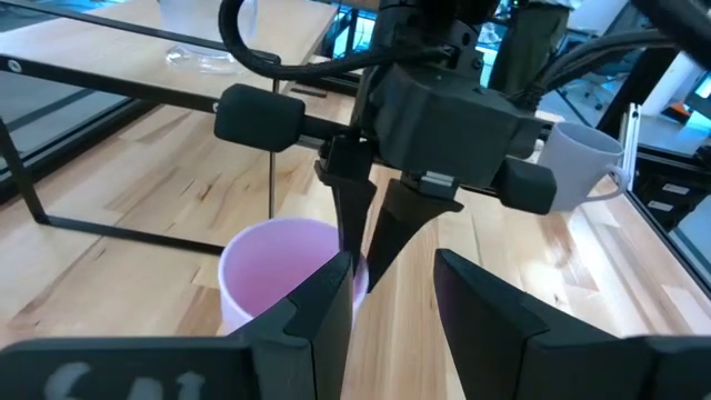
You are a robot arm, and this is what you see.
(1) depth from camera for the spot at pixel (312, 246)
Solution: About 0.240 metres
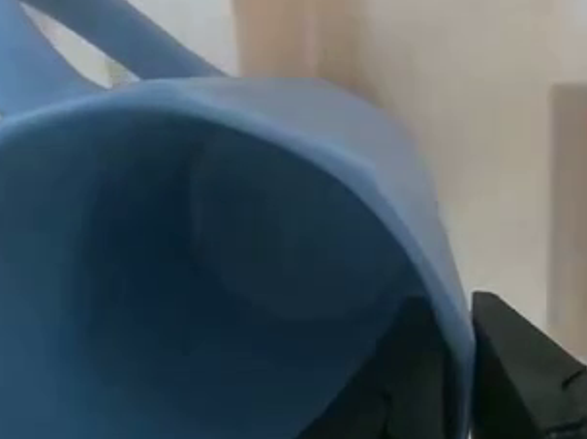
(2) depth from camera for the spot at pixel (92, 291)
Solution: About 0.131 metres
